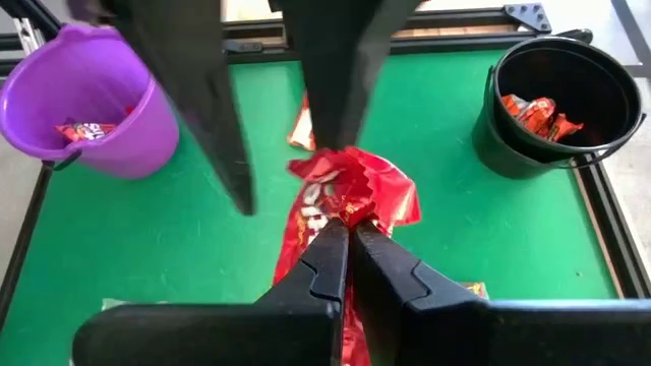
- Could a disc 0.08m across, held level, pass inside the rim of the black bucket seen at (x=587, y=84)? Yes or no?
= Yes.
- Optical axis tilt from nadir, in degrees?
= 23
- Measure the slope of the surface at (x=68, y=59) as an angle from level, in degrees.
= 65
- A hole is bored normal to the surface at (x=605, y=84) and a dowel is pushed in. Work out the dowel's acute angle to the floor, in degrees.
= 7
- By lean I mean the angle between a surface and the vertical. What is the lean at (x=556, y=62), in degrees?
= 6
